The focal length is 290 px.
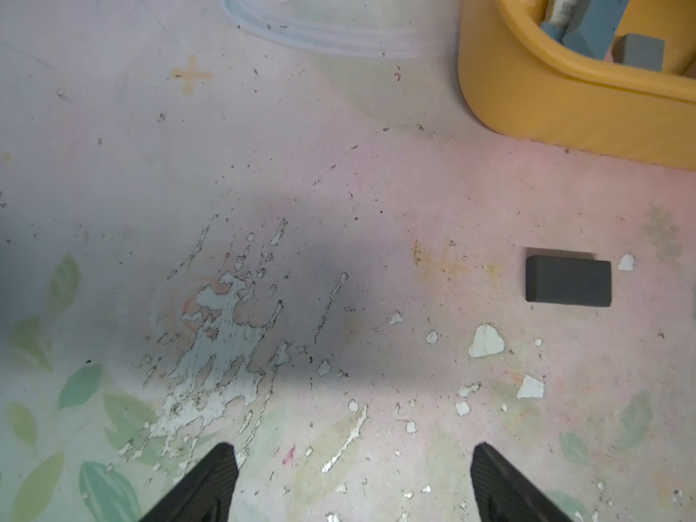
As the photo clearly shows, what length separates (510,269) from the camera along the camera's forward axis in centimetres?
17.0

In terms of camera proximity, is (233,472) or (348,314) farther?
(348,314)

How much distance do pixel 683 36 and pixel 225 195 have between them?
1.002ft

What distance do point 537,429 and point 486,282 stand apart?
8.2 cm

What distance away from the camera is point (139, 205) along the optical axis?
0.564 feet

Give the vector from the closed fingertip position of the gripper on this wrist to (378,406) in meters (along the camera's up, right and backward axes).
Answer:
(-0.021, 0.014, -0.066)

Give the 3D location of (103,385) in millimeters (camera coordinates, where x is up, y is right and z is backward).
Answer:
(-63, -131, -159)

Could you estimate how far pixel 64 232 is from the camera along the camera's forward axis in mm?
169

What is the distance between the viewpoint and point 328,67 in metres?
0.18

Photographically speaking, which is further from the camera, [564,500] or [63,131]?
[63,131]

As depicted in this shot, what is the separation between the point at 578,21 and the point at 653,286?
14.7 centimetres

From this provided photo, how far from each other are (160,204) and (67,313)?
74 mm

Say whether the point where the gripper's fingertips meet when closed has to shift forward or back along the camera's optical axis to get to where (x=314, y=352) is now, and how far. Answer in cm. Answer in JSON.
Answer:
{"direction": "forward", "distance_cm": 6.9}

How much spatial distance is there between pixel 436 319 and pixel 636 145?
138 mm

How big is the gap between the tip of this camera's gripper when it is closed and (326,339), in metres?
0.07

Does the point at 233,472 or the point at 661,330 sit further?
the point at 661,330

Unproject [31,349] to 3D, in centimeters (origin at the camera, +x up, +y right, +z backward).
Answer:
(-4.5, -17.0, -16.1)

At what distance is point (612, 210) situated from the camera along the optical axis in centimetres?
17.6

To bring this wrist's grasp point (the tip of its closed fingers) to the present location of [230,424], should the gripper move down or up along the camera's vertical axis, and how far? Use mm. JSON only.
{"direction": "down", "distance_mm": 28}

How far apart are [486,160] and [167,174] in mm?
190

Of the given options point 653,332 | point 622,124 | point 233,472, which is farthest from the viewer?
point 653,332

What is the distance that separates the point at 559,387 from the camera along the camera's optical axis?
0.529ft

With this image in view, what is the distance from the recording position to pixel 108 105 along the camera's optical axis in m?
0.18

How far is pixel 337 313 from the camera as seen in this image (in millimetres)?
165

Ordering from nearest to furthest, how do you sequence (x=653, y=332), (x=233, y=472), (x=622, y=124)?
(x=233, y=472) < (x=622, y=124) < (x=653, y=332)

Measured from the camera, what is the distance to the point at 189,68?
0.602ft

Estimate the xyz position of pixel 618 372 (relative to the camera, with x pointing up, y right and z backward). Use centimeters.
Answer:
(-6.1, 15.8, -16.3)
